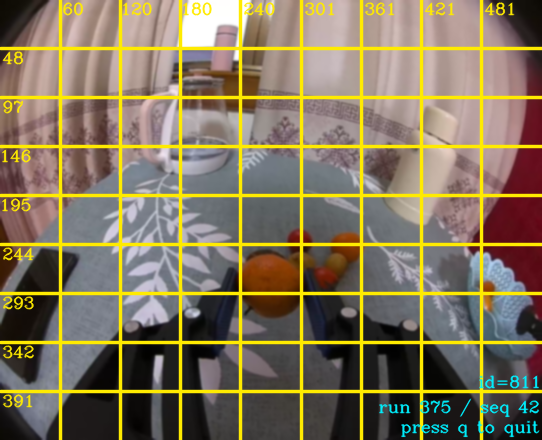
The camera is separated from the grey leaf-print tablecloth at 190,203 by 29 centimetres.
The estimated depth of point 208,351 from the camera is 6 centimetres.
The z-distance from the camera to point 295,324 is 16 centimetres.
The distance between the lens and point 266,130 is 50 centimetres.
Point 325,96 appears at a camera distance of 48 centimetres.
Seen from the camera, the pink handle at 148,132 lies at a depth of 28 centimetres.
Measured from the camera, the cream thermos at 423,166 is 31 centimetres away.
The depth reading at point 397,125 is 50 centimetres.
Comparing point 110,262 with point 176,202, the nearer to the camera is point 110,262.
